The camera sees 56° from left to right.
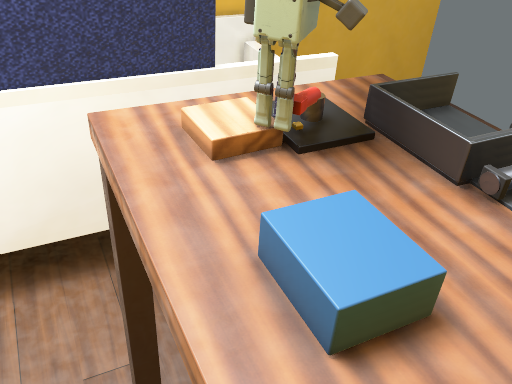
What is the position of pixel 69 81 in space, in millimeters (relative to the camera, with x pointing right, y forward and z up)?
(-454, 1161, 269)

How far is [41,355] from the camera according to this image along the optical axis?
126.3 centimetres

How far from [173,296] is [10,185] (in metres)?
1.01

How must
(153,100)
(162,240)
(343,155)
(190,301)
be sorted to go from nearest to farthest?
(190,301) < (162,240) < (343,155) < (153,100)

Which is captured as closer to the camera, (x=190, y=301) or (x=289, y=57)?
(x=190, y=301)

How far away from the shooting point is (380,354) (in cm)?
35.4

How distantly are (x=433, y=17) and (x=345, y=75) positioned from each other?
53.2 cm

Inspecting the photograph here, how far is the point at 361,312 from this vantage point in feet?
1.10

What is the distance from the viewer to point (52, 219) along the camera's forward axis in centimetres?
132.7

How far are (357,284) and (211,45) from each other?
3.459 ft

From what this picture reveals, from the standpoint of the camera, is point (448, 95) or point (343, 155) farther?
point (448, 95)

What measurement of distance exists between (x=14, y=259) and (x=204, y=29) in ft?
3.18

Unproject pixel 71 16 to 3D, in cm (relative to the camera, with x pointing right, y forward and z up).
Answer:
(-42.1, 108.8, 40.0)

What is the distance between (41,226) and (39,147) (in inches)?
9.62

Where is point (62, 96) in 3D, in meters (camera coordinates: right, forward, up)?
(-0.472, 1.163, 0.233)

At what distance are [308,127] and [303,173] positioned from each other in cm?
10.0

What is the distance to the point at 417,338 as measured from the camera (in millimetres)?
368

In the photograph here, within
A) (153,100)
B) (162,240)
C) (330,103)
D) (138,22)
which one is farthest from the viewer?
(153,100)

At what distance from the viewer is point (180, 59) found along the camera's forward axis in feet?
4.12

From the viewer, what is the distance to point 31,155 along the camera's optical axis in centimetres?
120.6

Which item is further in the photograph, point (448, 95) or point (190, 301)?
point (448, 95)

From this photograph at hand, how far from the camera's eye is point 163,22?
3.891ft

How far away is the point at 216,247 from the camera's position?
0.44 meters
